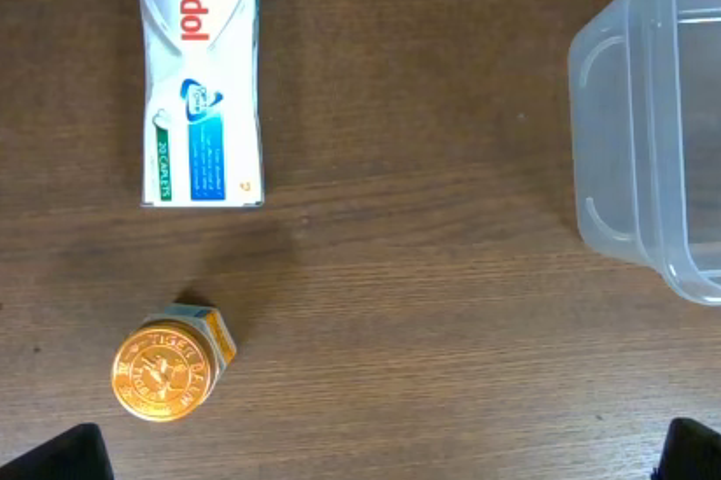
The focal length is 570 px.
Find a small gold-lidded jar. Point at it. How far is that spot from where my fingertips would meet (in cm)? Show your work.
Where the fingertips would meet: at (385, 453), depth ≈ 9.5 cm
Small gold-lidded jar: at (175, 354), depth ≈ 22.1 cm
Ahead = object depth - fingertip depth = 22.1 - 9.5 = 12.6 cm
Right of the fingertips ≈ -8.3 cm
Down from the fingertips ≈ 0.6 cm
Total distance = √(ahead² + right² + down²) = √(12.6² + (-8.3)² + 0.6²) = 15.1 cm
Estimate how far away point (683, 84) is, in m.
0.286
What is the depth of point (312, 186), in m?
0.275
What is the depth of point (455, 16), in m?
0.276
